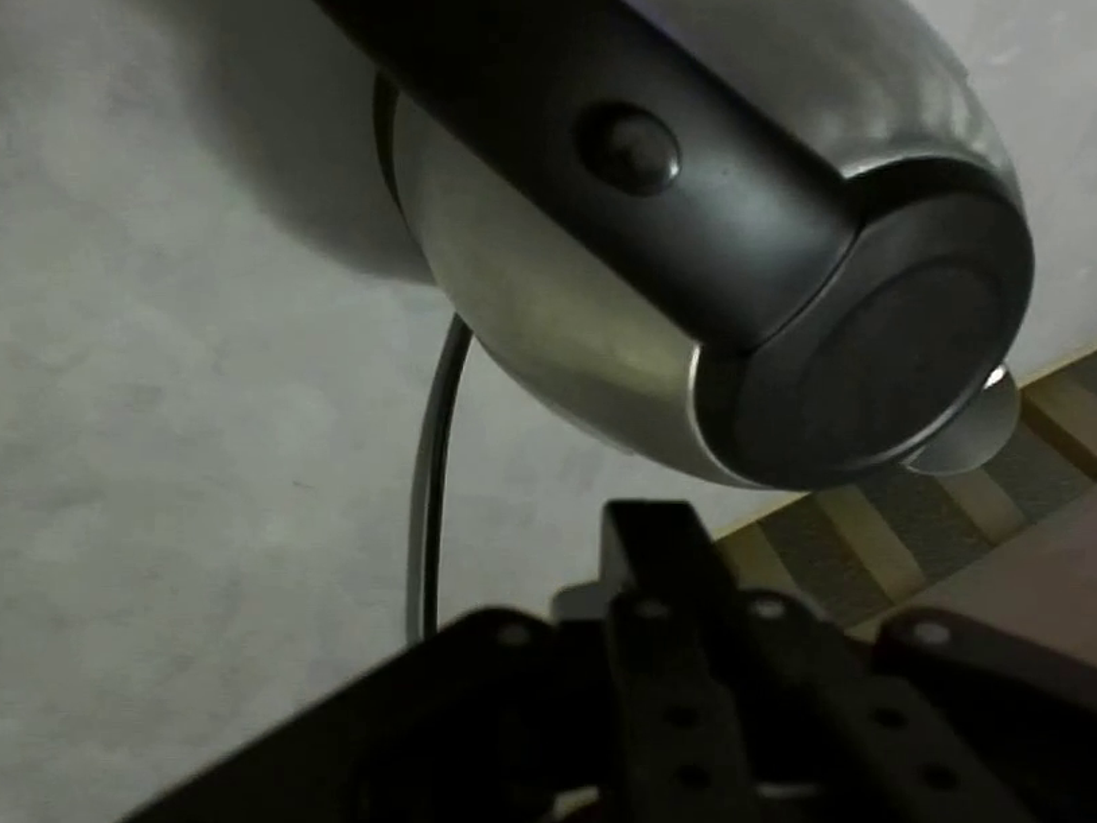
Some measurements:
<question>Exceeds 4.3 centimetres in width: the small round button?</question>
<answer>Nope</answer>
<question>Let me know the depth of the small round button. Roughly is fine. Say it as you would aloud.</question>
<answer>Eighteen centimetres</answer>
